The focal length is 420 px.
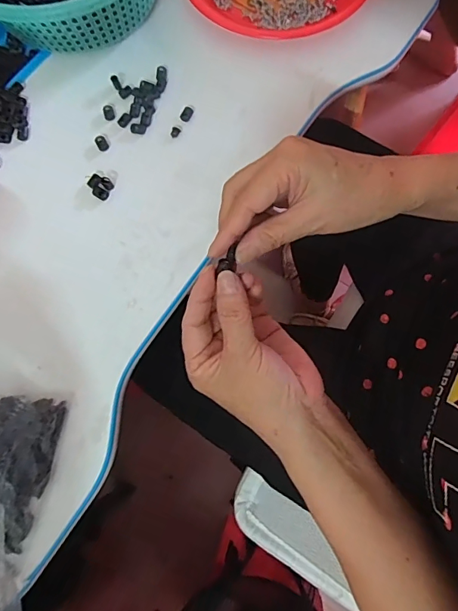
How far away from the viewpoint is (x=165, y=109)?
0.454m

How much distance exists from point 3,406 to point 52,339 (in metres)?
0.067

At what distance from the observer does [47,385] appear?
0.426 m

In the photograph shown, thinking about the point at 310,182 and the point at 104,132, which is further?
the point at 104,132

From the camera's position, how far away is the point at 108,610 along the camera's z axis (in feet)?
3.138

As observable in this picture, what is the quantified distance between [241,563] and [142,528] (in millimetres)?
357

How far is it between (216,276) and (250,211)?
0.049m

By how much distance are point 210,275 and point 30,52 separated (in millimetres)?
442

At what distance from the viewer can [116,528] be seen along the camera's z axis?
38.63 inches

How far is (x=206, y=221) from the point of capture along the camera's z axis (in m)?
0.434

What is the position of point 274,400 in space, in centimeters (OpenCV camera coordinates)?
(3.1, 5.7, 27.8)

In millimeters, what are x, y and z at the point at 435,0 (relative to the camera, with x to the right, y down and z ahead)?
(243, -358, 431)

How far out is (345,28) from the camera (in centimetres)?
43.1

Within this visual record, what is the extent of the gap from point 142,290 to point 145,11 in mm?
323

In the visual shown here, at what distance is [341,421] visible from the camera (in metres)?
0.305

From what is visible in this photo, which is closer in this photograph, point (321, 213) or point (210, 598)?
point (321, 213)

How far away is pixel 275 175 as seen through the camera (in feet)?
0.823

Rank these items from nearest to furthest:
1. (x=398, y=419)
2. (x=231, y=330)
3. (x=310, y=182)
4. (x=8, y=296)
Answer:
(x=310, y=182), (x=231, y=330), (x=398, y=419), (x=8, y=296)

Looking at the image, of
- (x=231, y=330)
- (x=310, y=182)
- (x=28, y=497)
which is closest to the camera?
(x=310, y=182)

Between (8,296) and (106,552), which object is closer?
(8,296)

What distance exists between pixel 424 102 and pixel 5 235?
1.175 meters

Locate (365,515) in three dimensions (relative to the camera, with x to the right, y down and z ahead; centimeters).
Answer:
(9.2, 13.4, 29.2)

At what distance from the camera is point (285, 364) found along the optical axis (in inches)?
11.58
